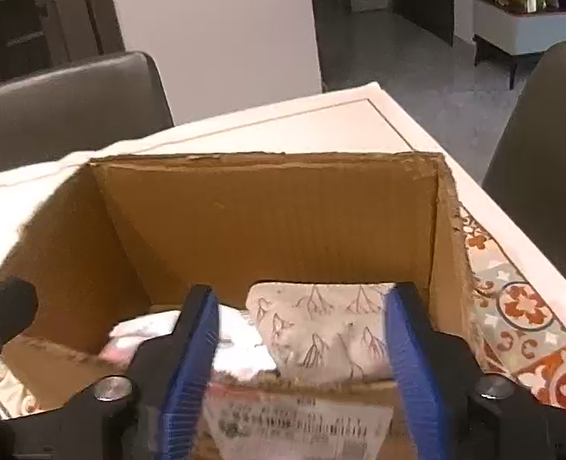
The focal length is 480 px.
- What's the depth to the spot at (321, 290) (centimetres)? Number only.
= 28.3
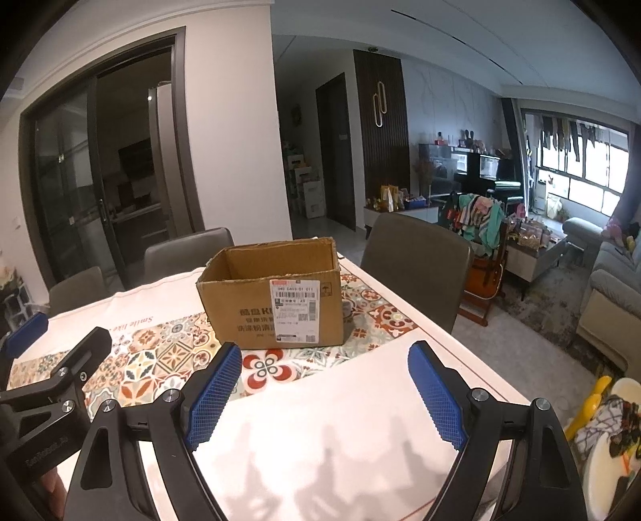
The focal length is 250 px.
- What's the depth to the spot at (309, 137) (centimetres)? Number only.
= 349.1
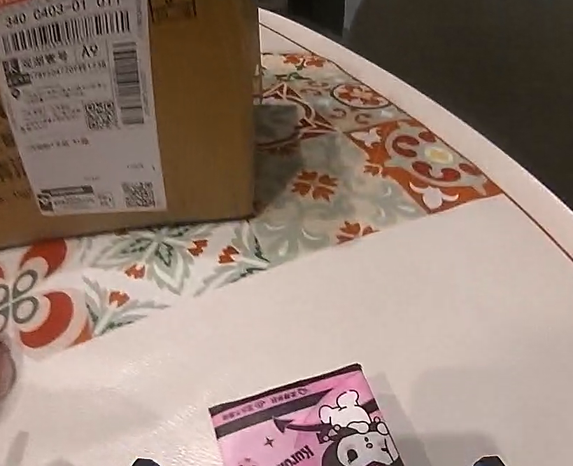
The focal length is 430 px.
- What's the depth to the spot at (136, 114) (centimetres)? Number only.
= 17.6
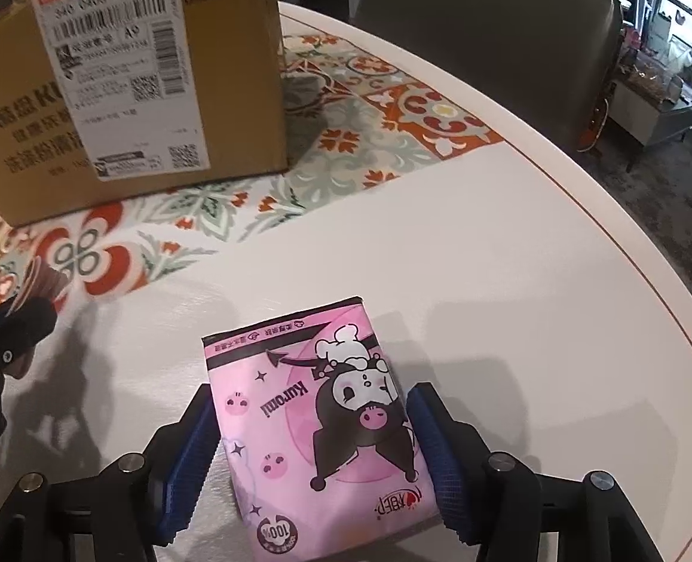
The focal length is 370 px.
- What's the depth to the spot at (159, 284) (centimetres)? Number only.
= 16.5
